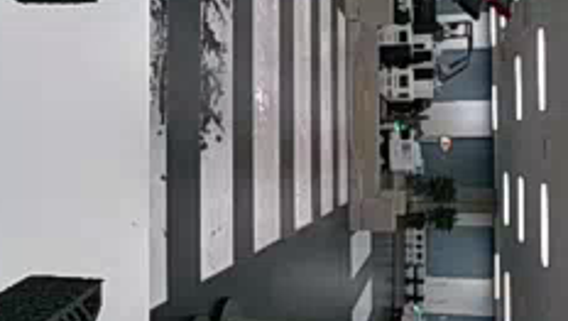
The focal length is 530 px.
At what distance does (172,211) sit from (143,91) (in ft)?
5.579

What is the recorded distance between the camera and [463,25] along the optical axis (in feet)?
40.104

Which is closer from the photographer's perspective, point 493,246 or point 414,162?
point 414,162

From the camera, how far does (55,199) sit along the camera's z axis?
48.1cm

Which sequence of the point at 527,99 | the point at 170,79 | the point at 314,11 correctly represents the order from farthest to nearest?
the point at 527,99 > the point at 314,11 > the point at 170,79

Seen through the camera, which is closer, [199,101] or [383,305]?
[199,101]

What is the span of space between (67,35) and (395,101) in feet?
31.925

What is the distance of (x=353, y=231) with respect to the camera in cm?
671.7

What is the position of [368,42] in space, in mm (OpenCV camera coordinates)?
(1203, -1677, 7485)

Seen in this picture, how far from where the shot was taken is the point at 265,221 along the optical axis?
3452 millimetres

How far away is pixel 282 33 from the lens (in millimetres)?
3802

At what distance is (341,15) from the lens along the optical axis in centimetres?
606.5

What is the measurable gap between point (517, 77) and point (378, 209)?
5275mm

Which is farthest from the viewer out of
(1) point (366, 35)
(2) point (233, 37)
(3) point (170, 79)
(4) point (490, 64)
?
(4) point (490, 64)

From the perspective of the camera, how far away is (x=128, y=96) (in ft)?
1.947

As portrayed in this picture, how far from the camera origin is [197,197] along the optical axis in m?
2.491

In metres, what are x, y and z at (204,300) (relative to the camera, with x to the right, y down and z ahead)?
(-0.379, 0.665, 2.581)

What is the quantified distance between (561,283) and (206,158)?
241.54 inches

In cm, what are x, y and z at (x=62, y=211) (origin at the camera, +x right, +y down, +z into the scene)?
(-20.2, 4.7, 49.1)

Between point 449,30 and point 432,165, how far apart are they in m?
3.865

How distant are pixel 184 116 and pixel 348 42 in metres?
4.572

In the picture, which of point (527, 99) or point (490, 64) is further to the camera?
point (490, 64)

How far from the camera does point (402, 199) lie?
336.73 inches
